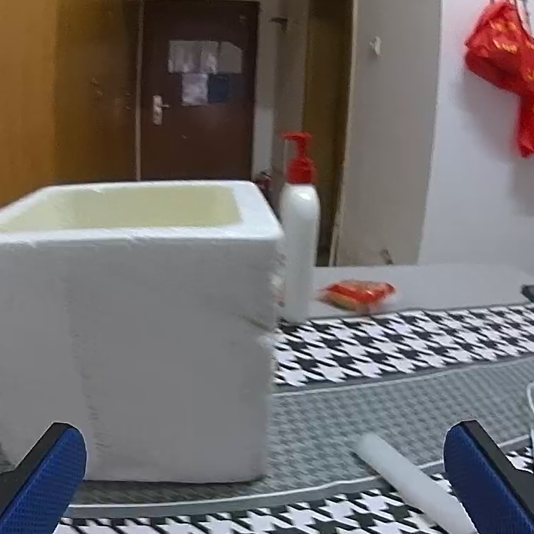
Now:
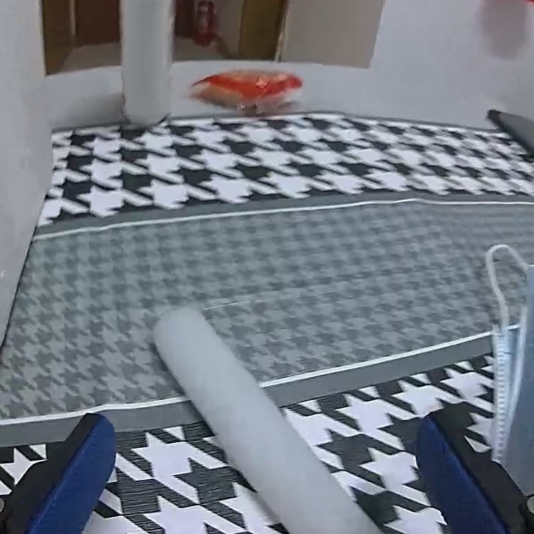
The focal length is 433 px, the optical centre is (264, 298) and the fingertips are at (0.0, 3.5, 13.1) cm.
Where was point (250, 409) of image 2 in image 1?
[415, 476]
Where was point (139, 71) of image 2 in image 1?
[295, 287]
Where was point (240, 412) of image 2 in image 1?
[411, 479]
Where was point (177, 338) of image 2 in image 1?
[370, 448]
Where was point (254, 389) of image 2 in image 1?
[415, 469]
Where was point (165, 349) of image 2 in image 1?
[363, 454]
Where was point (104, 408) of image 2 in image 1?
[336, 483]
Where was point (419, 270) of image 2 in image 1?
[484, 408]
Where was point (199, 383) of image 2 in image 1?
[386, 468]
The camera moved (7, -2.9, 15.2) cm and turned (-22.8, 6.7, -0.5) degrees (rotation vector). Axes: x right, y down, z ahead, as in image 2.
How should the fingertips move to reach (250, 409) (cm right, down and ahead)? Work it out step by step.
Same point in image 1: (415, 476)
Lens distortion: too large to triangulate
Depth ≈ 13.9 cm
Right of the camera = (x - centre x) × depth / focal length = (250 - 264) × 13.9 / 433 = -0.4 cm
Down from the camera = (y - centre y) × depth / focal length = (409 - 298) × 13.9 / 433 = 3.6 cm
From the fingertips = (right, down, depth) - fingertips = (-0.4, 3.6, 13.9) - (0.0, 3.5, 13.1) = (-0.4, 0.1, 0.8) cm
Between the fingers? maybe
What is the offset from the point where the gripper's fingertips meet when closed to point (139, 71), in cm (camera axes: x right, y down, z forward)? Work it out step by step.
Same point in image 1: (295, 287)
Lens distortion: too large to triangulate
Depth ≈ 26.2 cm
Right of the camera ≈ -8.7 cm
Down from the camera ≈ -15.8 cm
From the fingertips = (right, down, depth) - fingertips = (-8.7, -15.8, 26.2) - (0.0, 3.5, 13.1) = (-8.7, -19.3, 13.1) cm
Between the fingers? no
